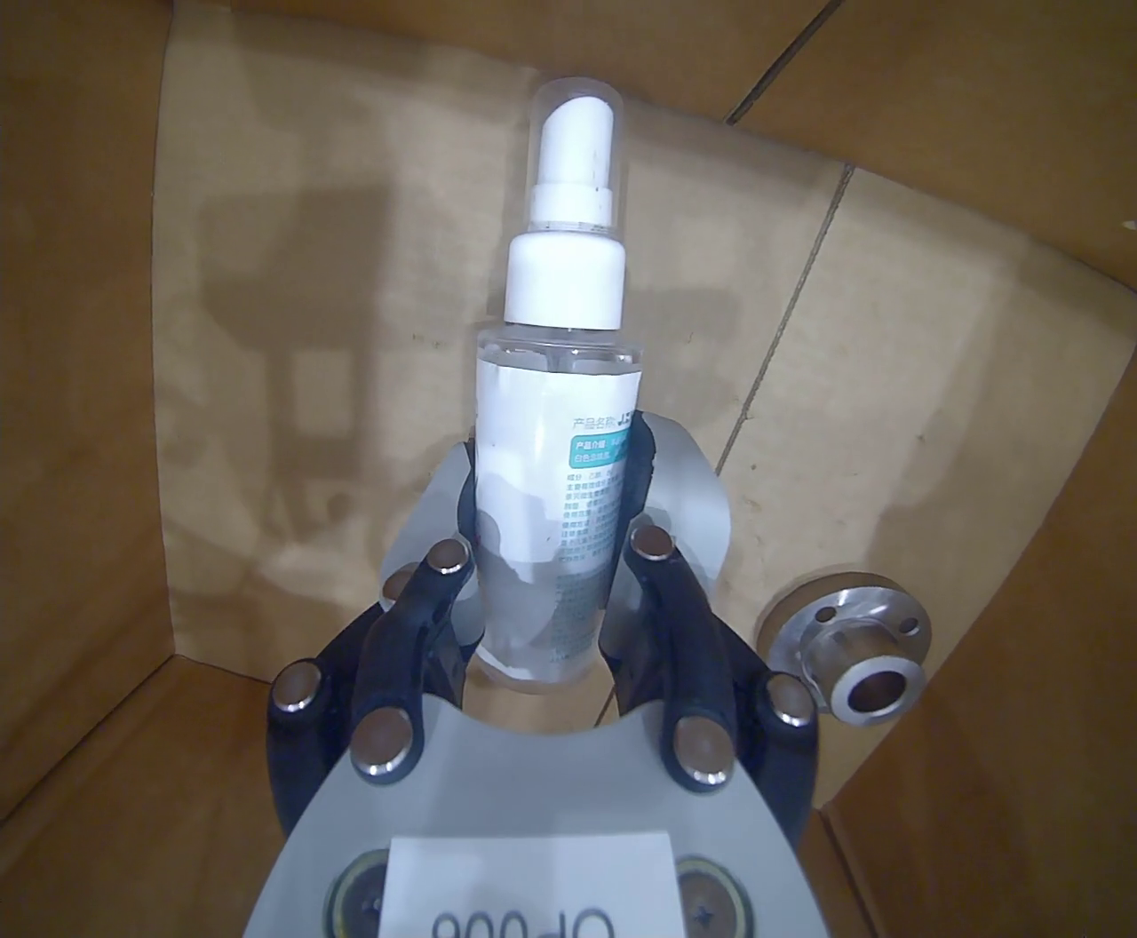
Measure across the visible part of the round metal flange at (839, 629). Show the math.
Actual size ≈ 5.2 cm
Opposite edges: (790, 587), (917, 698)
Size in pixels = sqrt((917 - 790)^2 + (698 - 587)^2) = 169 px
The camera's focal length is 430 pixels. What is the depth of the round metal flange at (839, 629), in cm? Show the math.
Depth = focal length * actual size / size in pixels = 430 * 5.2 / 169 = 13.2 cm
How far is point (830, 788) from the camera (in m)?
0.174
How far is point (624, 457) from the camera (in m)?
0.104
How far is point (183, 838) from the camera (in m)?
0.115
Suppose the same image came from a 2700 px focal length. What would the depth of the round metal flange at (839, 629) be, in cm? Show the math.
Depth = focal length * actual size / size in pixels = 2700 * 5.2 / 169 = 83.1 cm
